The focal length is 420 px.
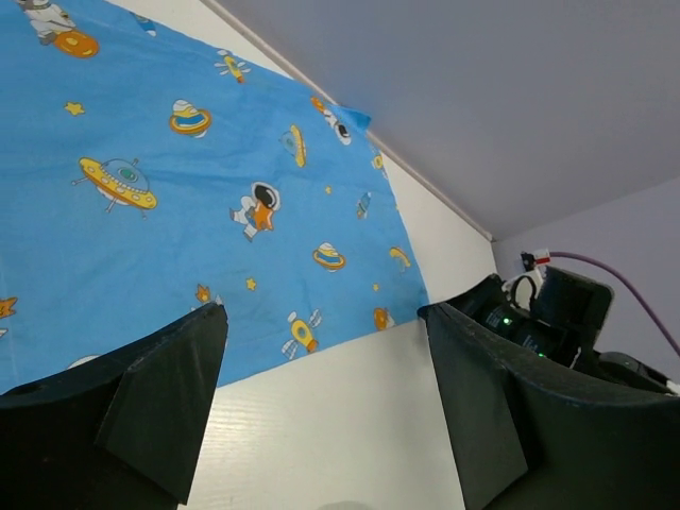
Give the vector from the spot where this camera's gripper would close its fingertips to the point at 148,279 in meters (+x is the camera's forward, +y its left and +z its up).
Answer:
(0.168, 0.144, 0.002)

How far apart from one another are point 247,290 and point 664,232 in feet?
2.73

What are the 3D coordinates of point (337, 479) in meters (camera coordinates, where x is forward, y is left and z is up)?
(0.392, 0.006, -0.208)

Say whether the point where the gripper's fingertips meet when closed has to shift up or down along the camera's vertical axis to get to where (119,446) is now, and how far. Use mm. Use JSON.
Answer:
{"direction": "down", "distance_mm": 19}

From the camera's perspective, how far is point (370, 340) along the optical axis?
502 millimetres

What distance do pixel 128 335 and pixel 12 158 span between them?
141 mm

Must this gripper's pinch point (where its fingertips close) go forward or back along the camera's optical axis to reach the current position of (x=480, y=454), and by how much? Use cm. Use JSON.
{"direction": "back", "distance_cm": 5.5}

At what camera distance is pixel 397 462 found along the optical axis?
1.529 feet

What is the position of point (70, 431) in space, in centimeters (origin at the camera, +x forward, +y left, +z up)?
(6.5, 4.3, -2.7)

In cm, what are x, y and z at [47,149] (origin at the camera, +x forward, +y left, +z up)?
(29.5, 21.3, 8.0)

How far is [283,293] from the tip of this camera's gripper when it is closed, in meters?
0.28

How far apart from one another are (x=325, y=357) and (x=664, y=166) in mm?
794

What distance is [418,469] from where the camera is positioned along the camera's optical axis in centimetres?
49.0

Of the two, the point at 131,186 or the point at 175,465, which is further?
the point at 131,186

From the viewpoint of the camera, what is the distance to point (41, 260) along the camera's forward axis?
0.27 meters

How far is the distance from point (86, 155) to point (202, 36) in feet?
0.78

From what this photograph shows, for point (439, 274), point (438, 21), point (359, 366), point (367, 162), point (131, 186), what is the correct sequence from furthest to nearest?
point (439, 274)
point (367, 162)
point (438, 21)
point (359, 366)
point (131, 186)

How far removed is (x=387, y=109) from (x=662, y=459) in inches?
26.72

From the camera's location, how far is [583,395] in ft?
0.20

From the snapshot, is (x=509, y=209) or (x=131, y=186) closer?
(x=131, y=186)

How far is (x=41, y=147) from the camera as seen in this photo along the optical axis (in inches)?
11.55

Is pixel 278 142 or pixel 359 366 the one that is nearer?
pixel 359 366

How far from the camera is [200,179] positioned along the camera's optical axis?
0.39 meters

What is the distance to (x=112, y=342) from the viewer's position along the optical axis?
283 mm

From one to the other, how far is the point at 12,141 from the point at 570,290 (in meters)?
0.50

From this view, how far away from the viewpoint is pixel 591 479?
0.188 ft

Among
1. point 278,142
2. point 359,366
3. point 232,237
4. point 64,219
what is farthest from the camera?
point 278,142
